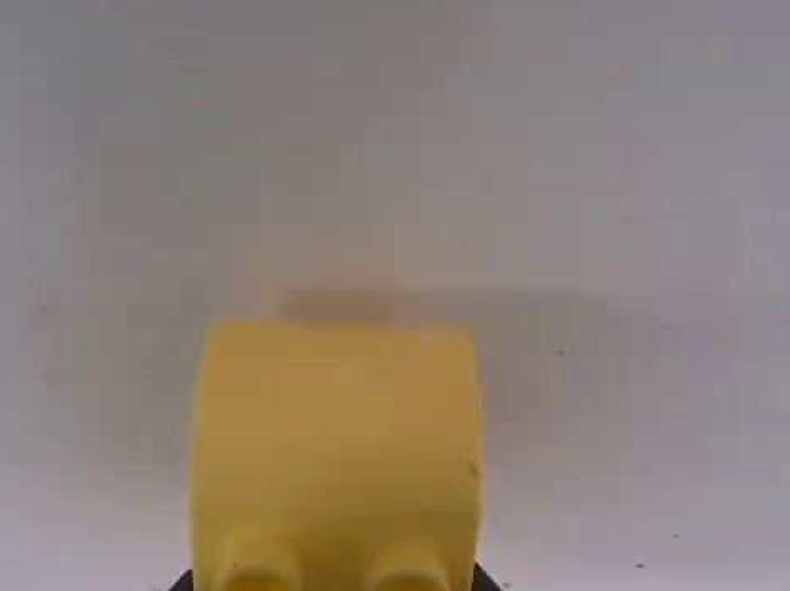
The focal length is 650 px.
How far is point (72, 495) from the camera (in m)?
0.11
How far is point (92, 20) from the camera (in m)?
0.07
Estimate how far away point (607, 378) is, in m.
0.10
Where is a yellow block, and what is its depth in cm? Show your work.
Location: (337, 460)
Endpoints: (193, 526), (476, 536)
Size in pixels = √((476 - 193)² + (536 - 526)²) = 283 px
Real size ≈ 3.2 cm
Depth = focal length × real size / size in pixels = 650 × 3.2 / 283 = 7.3 cm
